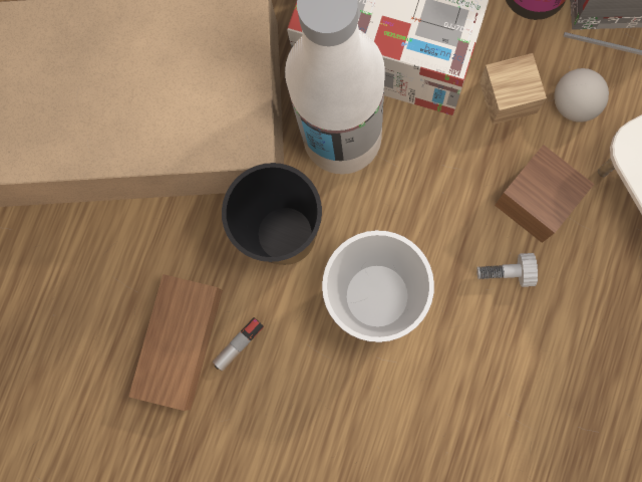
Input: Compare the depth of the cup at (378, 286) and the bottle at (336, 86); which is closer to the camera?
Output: the bottle
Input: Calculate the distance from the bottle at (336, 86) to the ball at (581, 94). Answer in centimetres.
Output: around 21.7 cm
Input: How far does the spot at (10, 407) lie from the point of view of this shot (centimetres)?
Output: around 62.7 cm
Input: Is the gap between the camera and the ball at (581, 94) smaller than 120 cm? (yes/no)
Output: yes
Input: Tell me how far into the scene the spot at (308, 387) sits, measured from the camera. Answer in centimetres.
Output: around 61.7 cm
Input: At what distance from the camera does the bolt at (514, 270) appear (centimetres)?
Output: around 60.5 cm
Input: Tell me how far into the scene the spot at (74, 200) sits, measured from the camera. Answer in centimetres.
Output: around 64.1 cm
